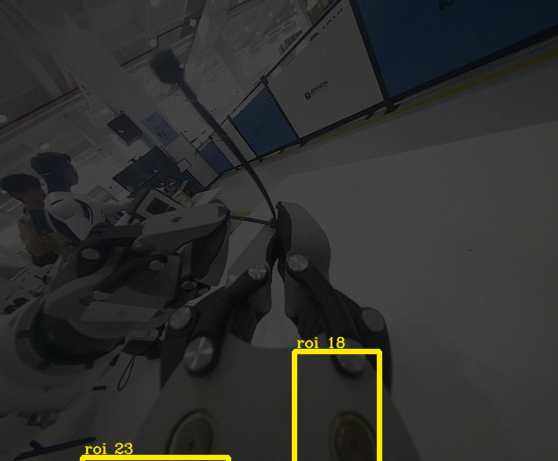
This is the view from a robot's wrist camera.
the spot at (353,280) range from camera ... 10.5 inches.
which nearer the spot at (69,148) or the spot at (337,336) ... The spot at (337,336).
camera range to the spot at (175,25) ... 170.0 inches.
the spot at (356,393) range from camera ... 1.9 inches.
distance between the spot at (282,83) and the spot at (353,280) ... 119.5 inches.
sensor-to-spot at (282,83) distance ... 103.4 inches.
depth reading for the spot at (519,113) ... 47.0 inches.
